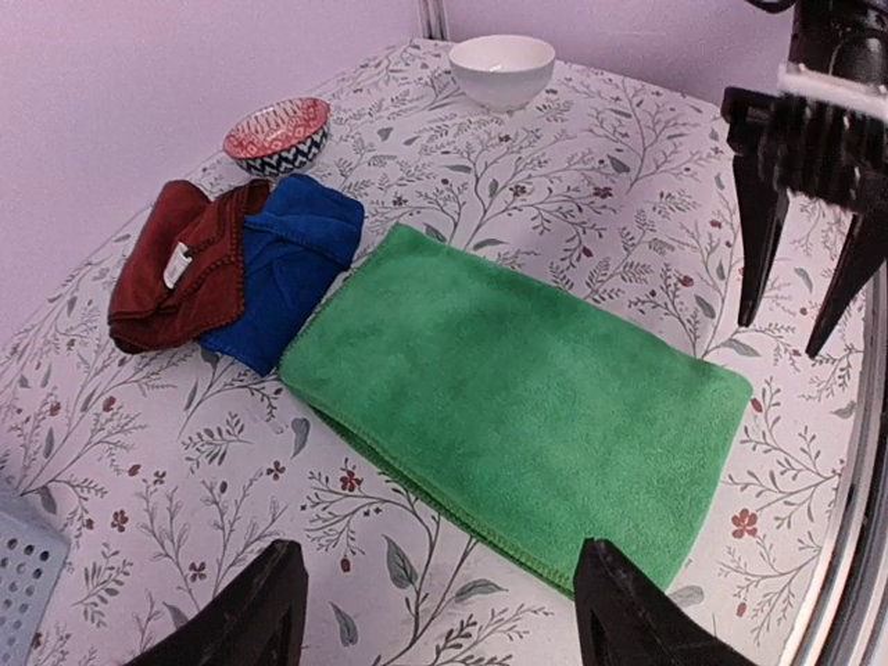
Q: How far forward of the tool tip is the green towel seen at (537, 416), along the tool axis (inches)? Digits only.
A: 5.9
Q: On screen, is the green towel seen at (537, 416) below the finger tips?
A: no
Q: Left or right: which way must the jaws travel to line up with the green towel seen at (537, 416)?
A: right
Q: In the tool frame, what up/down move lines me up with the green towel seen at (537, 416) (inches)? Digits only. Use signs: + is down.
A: 2.7
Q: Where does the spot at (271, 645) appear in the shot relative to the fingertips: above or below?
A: below
